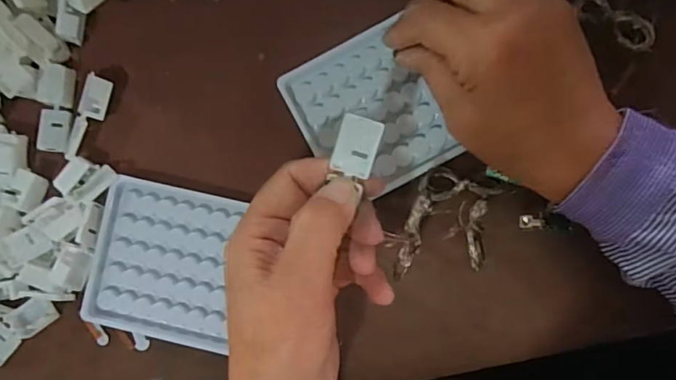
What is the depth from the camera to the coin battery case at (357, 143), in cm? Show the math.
Edge pixels: (365, 117), (346, 177)
Actual span parallel to the image plane ≈ 3.0 cm
Apparent span = √((365 - 346)² + (177 - 117)²) = 63 px
Focal length ≈ 510 px
Distance from the camera = focal length × actual span / apparent span = 510 × 3.0 / 63 = 24.3 cm
